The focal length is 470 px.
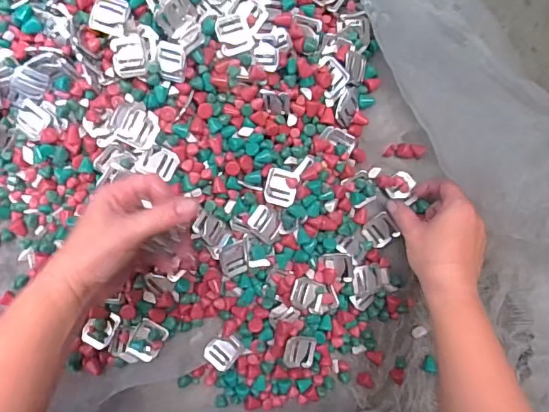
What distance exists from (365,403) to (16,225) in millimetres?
396

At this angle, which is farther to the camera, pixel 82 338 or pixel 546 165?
pixel 82 338

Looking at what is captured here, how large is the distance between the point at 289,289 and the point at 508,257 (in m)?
0.207

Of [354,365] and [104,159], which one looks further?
[354,365]

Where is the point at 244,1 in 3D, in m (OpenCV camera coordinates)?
(-0.028, -0.193, 0.434)

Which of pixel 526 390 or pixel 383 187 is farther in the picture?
pixel 383 187

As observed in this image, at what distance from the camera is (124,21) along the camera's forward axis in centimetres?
42.0

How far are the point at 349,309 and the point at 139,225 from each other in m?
0.243

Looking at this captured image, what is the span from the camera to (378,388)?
487 mm

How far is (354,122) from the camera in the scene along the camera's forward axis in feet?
1.528

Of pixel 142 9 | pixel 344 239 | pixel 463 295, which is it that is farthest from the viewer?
pixel 344 239

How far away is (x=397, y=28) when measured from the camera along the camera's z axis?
43.3cm

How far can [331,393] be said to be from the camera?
48.8cm

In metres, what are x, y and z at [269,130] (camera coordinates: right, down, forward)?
(-0.004, -0.075, 0.459)

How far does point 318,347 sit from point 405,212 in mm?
161

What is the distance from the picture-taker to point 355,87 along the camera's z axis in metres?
0.458

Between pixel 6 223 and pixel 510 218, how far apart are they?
0.475 m

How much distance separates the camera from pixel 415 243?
0.418 meters

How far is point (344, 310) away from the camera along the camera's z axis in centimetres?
47.1

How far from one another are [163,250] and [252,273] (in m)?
0.121

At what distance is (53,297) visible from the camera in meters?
0.321

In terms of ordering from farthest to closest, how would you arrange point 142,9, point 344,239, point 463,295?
point 344,239 > point 142,9 > point 463,295

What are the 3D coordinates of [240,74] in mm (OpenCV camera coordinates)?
(-32, -126, 441)
